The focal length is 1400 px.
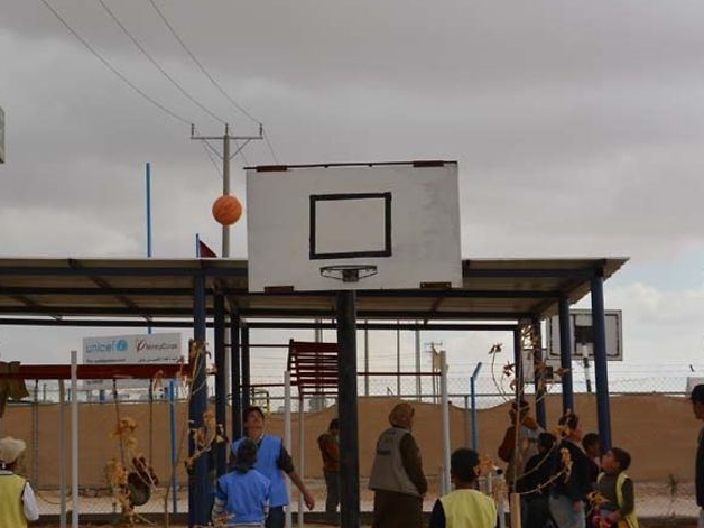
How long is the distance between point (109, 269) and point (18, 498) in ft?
15.1

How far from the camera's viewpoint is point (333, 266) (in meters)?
9.75

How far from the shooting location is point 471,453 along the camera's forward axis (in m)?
7.43

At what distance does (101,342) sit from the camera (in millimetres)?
38607

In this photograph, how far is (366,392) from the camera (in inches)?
1161

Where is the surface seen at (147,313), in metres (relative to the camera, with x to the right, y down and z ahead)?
(-2.77, 0.67, 18.93)

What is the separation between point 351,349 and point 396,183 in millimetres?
1414

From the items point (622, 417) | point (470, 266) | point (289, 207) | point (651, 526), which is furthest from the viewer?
point (622, 417)

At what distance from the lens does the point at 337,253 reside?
9.79 meters

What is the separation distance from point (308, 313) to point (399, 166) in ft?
32.0

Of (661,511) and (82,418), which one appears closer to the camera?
(661,511)

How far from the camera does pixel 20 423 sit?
3148 cm

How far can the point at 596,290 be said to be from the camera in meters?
14.4

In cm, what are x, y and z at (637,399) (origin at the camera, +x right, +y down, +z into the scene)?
(607, 289, 3007)

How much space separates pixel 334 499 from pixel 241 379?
242 cm

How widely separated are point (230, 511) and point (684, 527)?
1282cm

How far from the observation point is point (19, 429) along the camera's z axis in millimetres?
31371

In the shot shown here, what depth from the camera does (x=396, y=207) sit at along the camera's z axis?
979 cm

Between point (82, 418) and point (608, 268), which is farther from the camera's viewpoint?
point (82, 418)

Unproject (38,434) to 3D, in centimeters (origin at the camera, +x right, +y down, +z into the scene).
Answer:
(-705, 383, 3144)

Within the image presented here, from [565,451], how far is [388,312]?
942 centimetres

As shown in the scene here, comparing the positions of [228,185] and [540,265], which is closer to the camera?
[540,265]

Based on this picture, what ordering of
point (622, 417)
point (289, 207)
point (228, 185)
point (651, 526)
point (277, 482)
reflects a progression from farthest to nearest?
point (228, 185), point (622, 417), point (651, 526), point (277, 482), point (289, 207)
